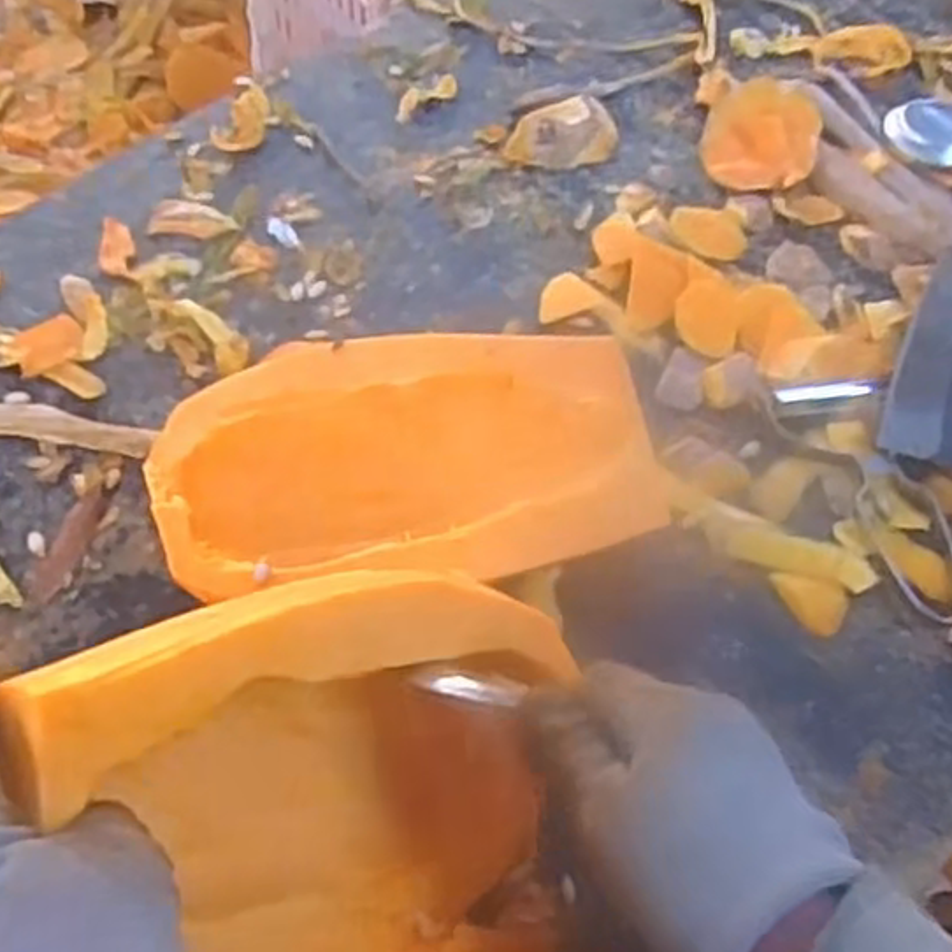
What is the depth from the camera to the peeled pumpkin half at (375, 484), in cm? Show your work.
Edge pixels: (144, 484), (652, 445)
Actual span across the line of sight: about 24.0 cm
Span in pixels = sqrt((652 - 144)^2 + (484 - 445)^2) = 509 px
Focal length: about 1170 px
Distance = focal length * actual span / span in pixels = 1170 * 24.0 / 509 = 55.2 cm
